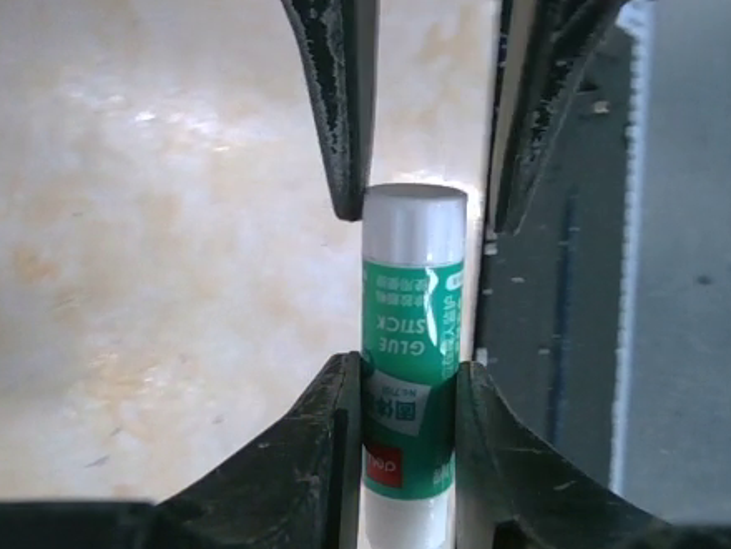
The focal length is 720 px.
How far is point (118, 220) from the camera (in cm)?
26.0
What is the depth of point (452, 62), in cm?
36.6
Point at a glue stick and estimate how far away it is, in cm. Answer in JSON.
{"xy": [416, 213], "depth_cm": 12.5}
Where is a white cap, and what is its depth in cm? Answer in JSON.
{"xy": [406, 524], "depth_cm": 14.4}
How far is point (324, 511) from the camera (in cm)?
8.8
